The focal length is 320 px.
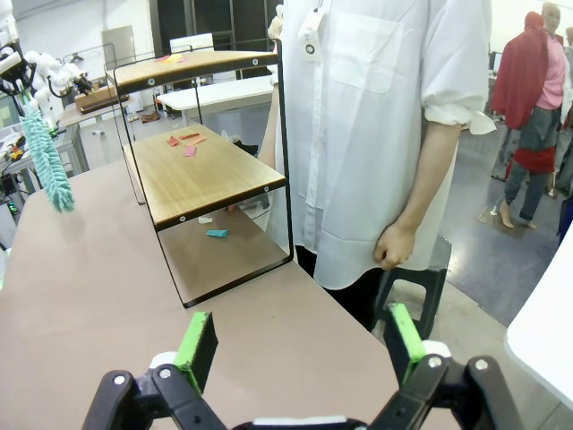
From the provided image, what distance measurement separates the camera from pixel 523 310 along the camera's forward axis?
0.421 metres

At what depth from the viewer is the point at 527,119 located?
1.545 metres

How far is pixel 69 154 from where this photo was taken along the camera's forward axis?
1911mm

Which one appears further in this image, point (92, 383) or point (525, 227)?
point (525, 227)

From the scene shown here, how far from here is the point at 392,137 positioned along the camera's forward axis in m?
0.506

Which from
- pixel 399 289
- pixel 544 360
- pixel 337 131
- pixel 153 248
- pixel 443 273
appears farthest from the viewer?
pixel 399 289

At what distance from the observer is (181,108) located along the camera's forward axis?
1677mm

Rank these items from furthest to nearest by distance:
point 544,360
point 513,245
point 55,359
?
point 513,245 → point 55,359 → point 544,360

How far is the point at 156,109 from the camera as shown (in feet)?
17.970

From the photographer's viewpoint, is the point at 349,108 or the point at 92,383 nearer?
the point at 92,383

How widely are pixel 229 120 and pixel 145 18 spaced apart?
415.8cm

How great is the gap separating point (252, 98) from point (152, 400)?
197.3 cm

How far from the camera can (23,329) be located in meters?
0.426

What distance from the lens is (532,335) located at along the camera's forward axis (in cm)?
37.7

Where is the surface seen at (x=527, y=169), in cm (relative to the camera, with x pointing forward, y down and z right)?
(166.9, -34.9, 157.0)

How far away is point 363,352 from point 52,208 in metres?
0.930

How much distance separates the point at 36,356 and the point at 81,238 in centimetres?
33.4

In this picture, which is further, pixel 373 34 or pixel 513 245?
pixel 513 245

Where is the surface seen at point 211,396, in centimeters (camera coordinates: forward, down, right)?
(35.9, 21.8, -9.5)

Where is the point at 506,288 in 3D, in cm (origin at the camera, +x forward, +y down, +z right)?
(144.8, 35.2, 119.4)

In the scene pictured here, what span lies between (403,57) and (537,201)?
2038 mm

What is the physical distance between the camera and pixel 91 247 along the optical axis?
0.626 meters

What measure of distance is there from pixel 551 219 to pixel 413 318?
1.659 meters
